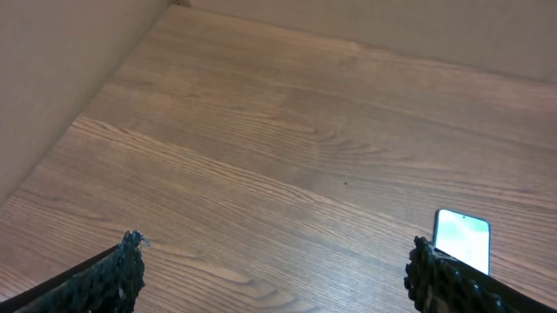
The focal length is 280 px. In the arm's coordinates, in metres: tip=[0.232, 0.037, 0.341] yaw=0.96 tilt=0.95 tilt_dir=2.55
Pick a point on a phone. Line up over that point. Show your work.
Phone: at (463, 230)
Where the gripper would land: (282, 296)
Gap right in the picture ≈ 0.277 m
Gap up in the picture ≈ 0.093 m
Picture right, in the arm's axes = (cos(yaw), sin(yaw)) = (cos(0.96), sin(0.96)) = (0.574, 0.819)
Picture up, in the arm's axes = (-sin(yaw), cos(yaw)) = (-0.819, 0.574)
Move = gap right × picture right + gap up × picture up = 0.277 × (0.574, 0.819) + 0.093 × (-0.819, 0.574) = (0.083, 0.280) m
Target = tip + move = (0.232, 0.037) + (0.083, 0.280) = (0.315, 0.317) m
Distance to move = √(0.083² + 0.280²) = 0.292 m
Already lined up (within 0.02 m)? 0.292 ≥ 0.02, so no
